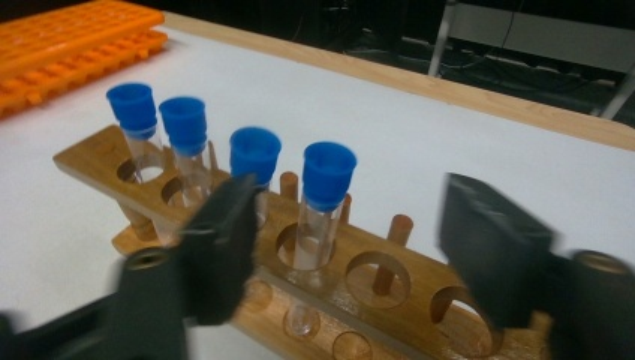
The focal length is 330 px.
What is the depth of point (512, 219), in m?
0.068
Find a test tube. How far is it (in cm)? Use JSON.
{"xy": [330, 158], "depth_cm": 10.2}
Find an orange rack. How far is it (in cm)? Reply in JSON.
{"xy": [66, 45], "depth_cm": 34.8}
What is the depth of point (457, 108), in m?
0.357
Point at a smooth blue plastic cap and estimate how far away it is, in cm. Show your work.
Location: (255, 143)
Edges: (231, 146), (276, 162)
Span in pixels = √((276 − 231)² + (162 − 146)²) = 48 px
True span ≈ 1.4 cm
Depth = focal length × true span / span in pixels = 330 × 1.4 / 48 = 9.6 cm
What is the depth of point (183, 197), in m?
0.144
